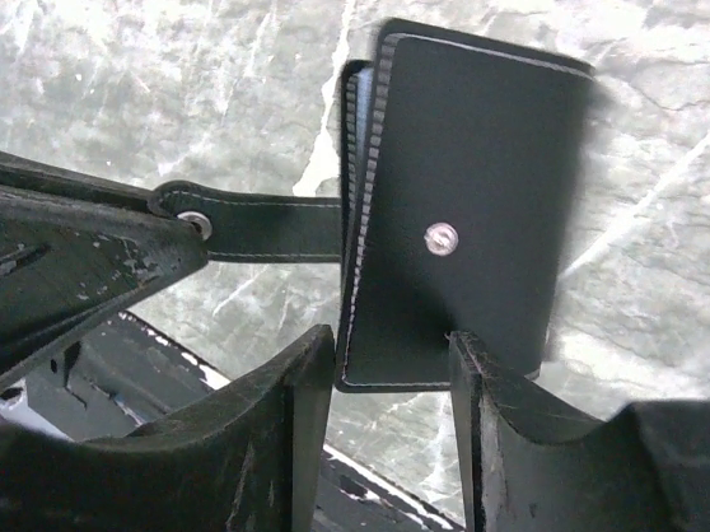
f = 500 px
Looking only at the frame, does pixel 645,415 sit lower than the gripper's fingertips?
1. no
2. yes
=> 2. yes
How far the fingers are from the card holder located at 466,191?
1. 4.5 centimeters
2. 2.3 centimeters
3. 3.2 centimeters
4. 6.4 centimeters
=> 1. 4.5 centimeters
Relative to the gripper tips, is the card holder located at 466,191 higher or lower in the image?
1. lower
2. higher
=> 2. higher
